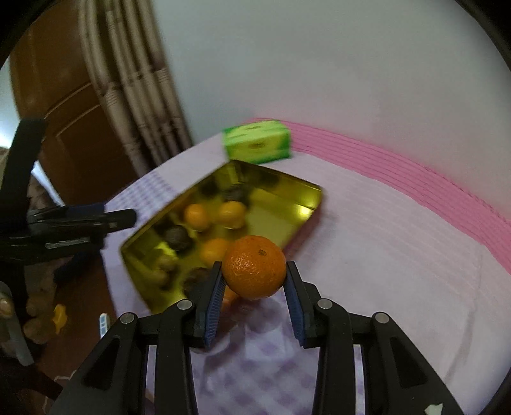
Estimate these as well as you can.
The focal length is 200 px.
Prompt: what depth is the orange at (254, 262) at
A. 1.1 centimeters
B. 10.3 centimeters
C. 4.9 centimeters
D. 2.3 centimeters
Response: B. 10.3 centimeters

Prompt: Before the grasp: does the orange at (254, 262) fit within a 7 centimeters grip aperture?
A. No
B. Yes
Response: B. Yes

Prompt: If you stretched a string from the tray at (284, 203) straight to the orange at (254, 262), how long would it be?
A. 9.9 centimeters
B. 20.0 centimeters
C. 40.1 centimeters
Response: B. 20.0 centimeters

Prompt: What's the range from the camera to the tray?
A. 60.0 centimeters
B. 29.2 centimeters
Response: B. 29.2 centimeters

